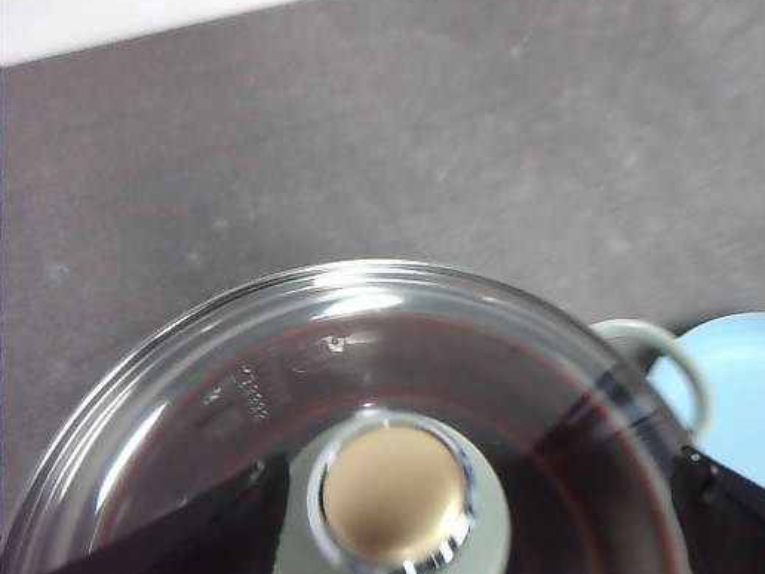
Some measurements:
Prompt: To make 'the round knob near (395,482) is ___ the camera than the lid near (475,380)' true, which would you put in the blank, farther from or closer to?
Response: closer to

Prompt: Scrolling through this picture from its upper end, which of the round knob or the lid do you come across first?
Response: the lid

